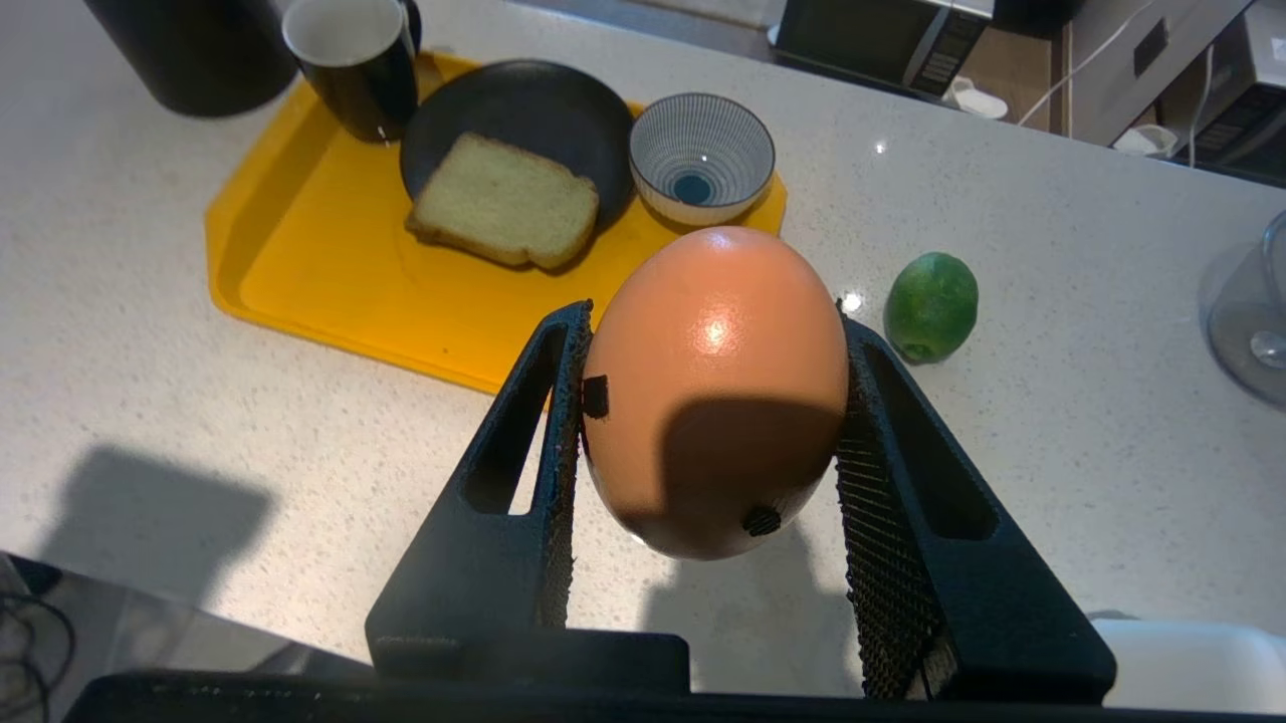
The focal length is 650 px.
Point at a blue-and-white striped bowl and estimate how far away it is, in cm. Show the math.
Location: (703, 157)
Edges: (630, 159), (774, 159)
Size in pixels = 774 − 630 = 144 px
Real size ≈ 11.2 cm
Depth = focal length × real size ÷ size in pixels = 650 × 11.2 ÷ 144 = 50.6 cm
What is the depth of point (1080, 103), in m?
1.549
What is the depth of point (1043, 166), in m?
0.583
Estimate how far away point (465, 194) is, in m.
0.505
